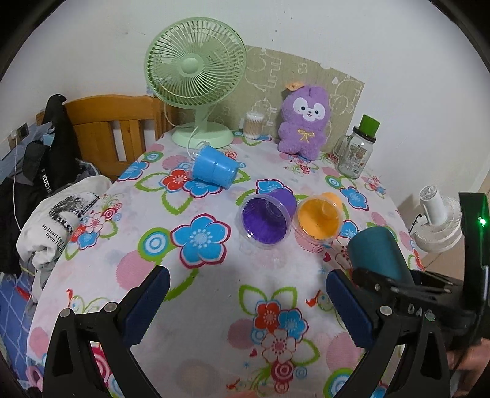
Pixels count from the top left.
distance camera to the cotton-swab jar - 20.2 inches
the wooden chair or the purple plush toy farther away - the wooden chair
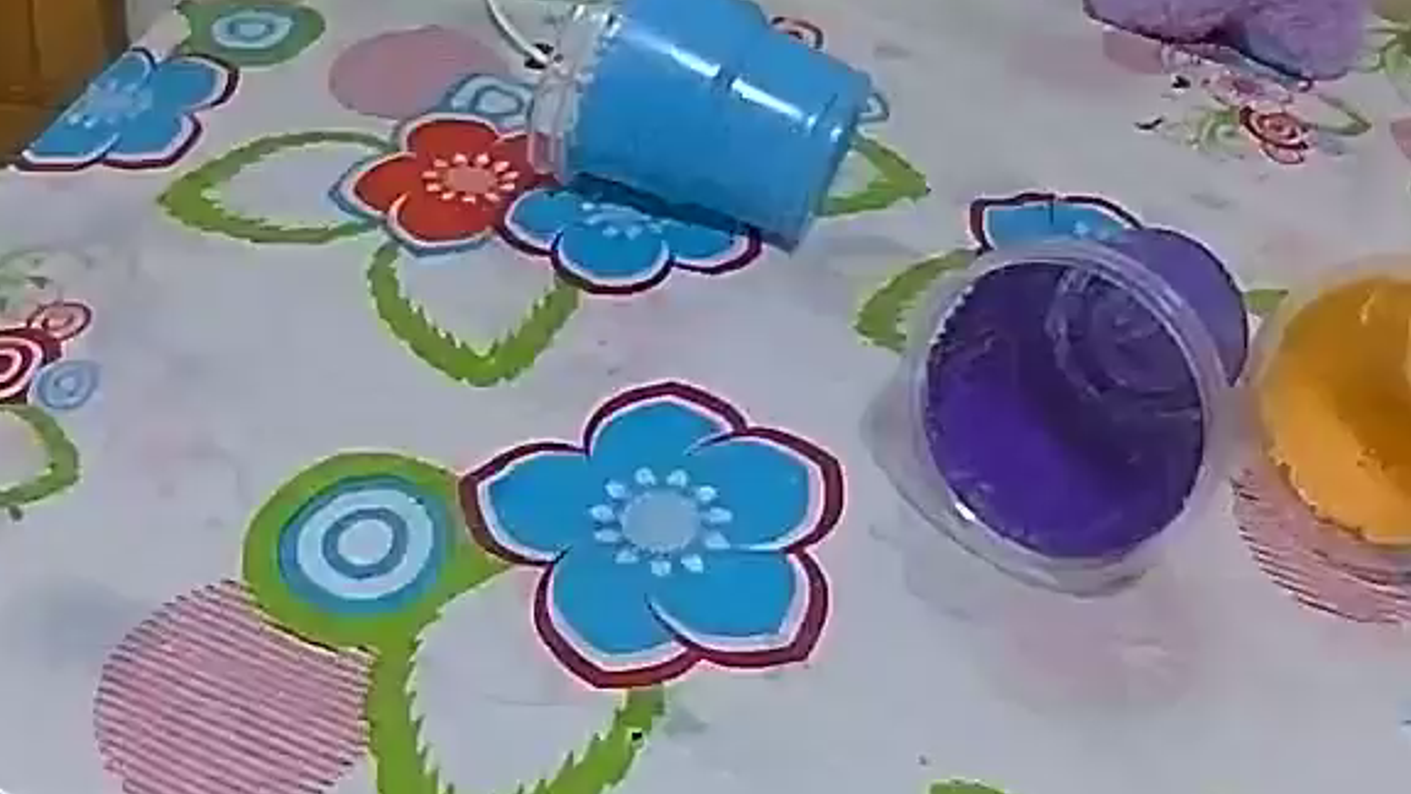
distance camera to the purple cup near (1071,398) - 14.9 inches
